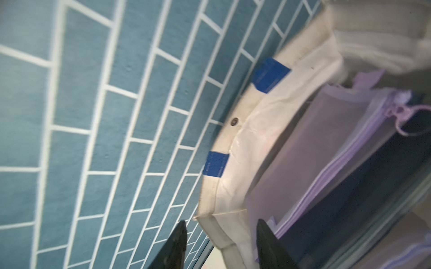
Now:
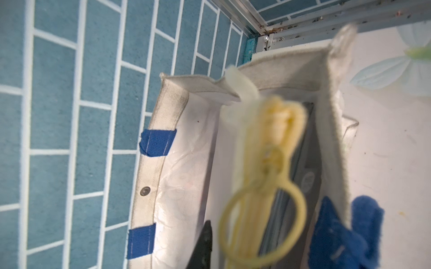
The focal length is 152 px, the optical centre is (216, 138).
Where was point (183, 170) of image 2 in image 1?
[267, 116]
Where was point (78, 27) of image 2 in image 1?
out of view
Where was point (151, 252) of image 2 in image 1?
[220, 176]
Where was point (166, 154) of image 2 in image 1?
[267, 92]
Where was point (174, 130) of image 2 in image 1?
[290, 69]
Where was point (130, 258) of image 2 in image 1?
[205, 174]
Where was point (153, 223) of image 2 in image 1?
[228, 153]
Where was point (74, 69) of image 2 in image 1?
out of view
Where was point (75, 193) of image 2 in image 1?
[171, 104]
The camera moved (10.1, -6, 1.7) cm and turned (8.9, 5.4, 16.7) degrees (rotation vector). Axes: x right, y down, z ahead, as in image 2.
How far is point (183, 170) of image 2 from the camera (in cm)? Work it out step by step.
Same point in image 1: (267, 116)
Lens distortion: small
Corrected for the turn = (267, 116) rotated by (-8.9, -5.4, -16.7) degrees = (246, 129)
Shift in x = 246 - 183 = 63 px
Pixels from centre = 246 - 216 = 30 px
Depth = (focal length * move right - pixels from centre * move ahead) / shift = (152 * 10.1 - 30 * 1.7) / 63 = (1535.2 - 51) / 63 = 1484.2 / 63 = 23.6 cm
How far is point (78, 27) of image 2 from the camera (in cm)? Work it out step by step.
Same point in image 1: out of view, so can't triangulate
Depth: about 18.2 cm
